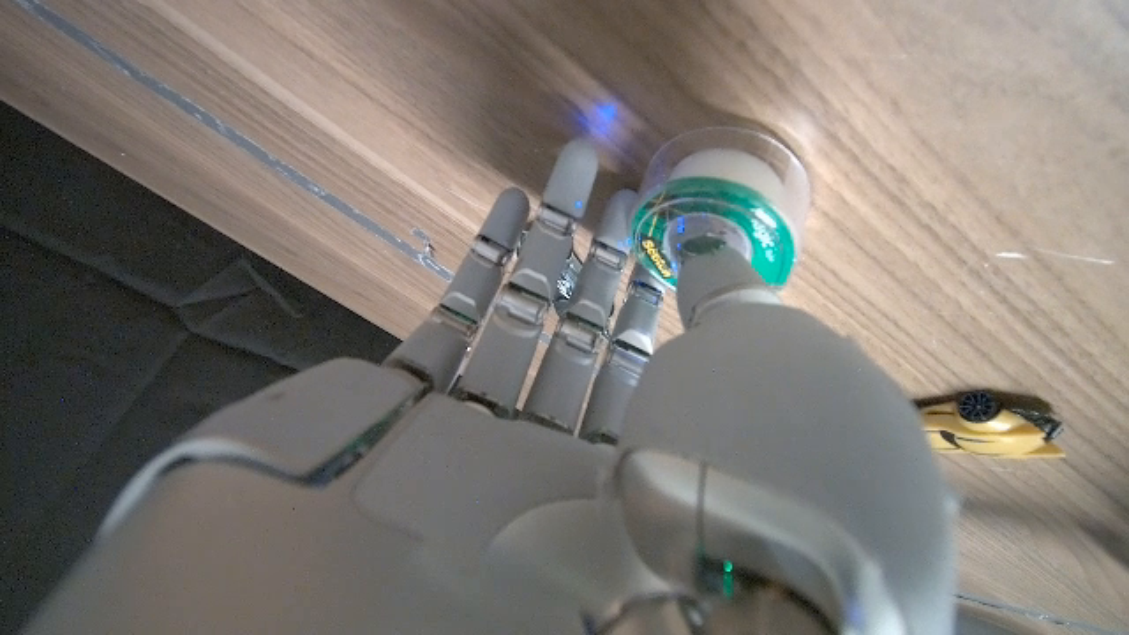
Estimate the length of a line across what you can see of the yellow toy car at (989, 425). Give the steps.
Physical span ≈ 2.8 cm
Opposite edges: (989, 388), (989, 455)
Span in the image = 455 - 388 = 67 px
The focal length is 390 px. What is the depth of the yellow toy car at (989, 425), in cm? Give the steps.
Distance from the camera = focal length * physical span / span in the image = 390 * 2.8 / 67 = 16.3 cm
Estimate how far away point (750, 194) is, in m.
0.10
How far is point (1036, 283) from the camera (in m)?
0.12
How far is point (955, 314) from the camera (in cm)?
14.3
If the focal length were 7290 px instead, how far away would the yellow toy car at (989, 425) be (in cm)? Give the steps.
Distance from the camera = focal length * physical span / span in the image = 7290 * 2.8 / 67 = 304.7 cm
